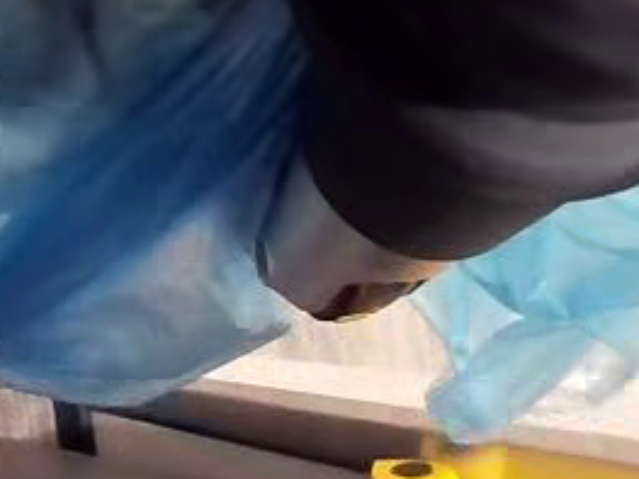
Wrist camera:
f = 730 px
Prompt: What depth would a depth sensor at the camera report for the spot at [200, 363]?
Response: 0.131 metres

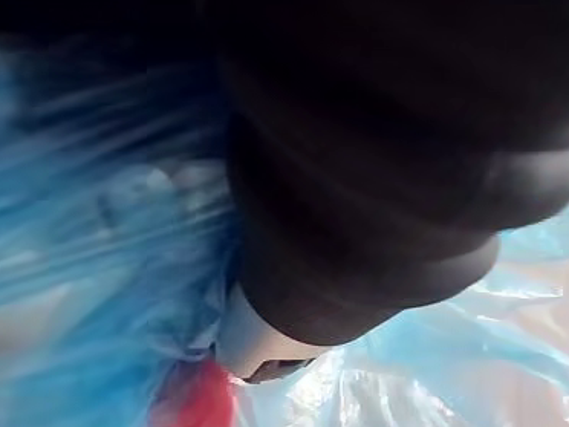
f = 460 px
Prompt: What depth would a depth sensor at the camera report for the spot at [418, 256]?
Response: 0.064 metres

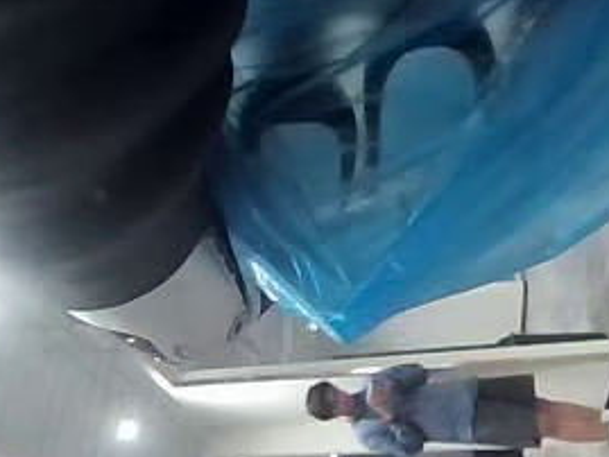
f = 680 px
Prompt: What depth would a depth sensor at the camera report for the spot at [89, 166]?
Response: 0.089 metres

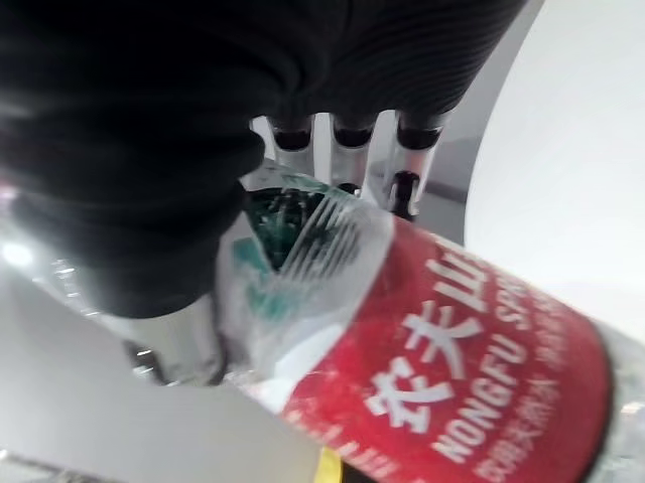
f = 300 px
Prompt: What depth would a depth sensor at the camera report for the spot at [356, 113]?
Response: 0.086 metres

